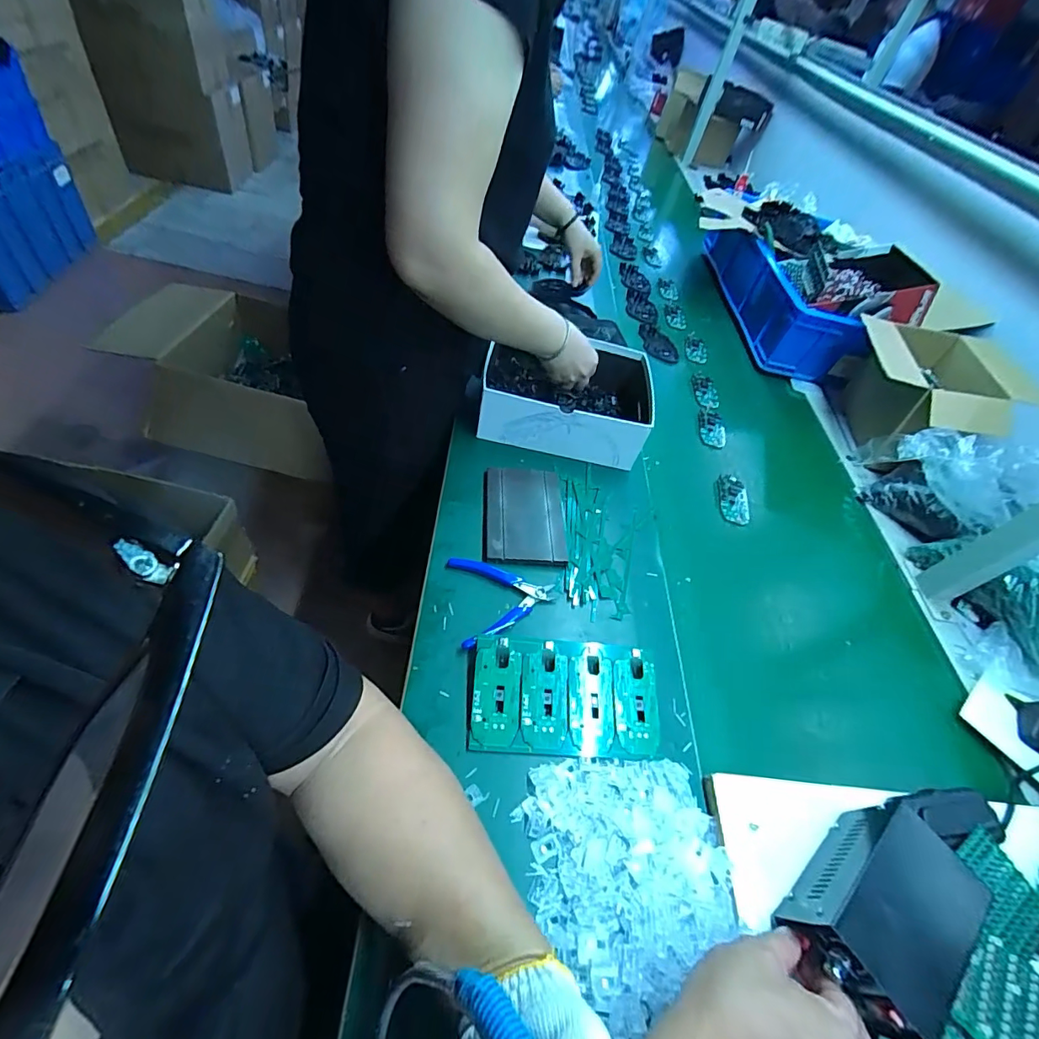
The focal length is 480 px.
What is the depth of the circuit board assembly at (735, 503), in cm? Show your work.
Edges: (727, 474), (738, 526)
Actual size ≈ 8.1 cm
Size in pixels = √((738 − 727)² + (526 − 474)²) = 53 px
Distance from the camera = focal length × actual size ÷ size in pixels = 480 × 8.1 ÷ 53 = 73.4 cm
